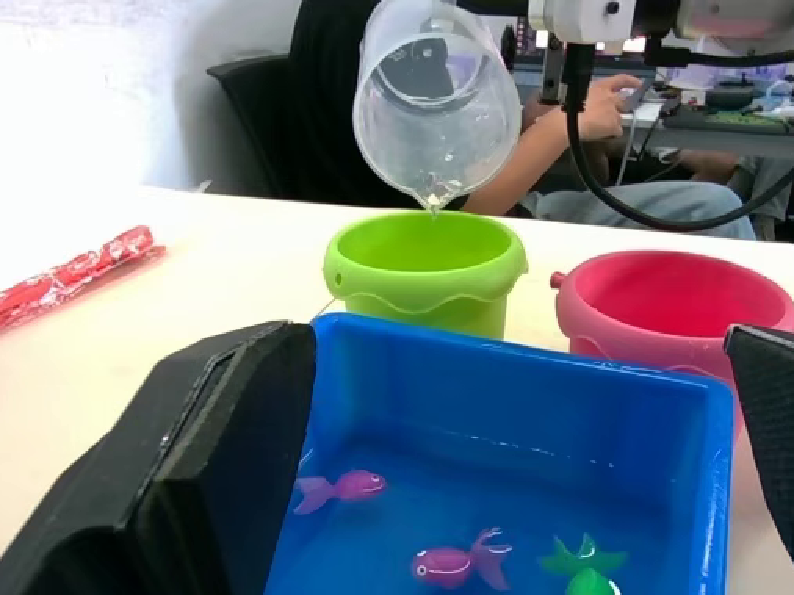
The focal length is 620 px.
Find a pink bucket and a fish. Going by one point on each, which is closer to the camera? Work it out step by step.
Pink bucket: pixel (661, 309), depth ≈ 35.1 cm
Fish: pixel (445, 567), depth ≈ 24.1 cm
Depths: 24.1 < 35.1
Closer to the camera: fish
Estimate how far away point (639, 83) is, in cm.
122.8
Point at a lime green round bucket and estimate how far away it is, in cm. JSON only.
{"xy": [454, 288], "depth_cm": 31.3}
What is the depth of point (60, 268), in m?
0.51
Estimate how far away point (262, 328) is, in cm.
8.2
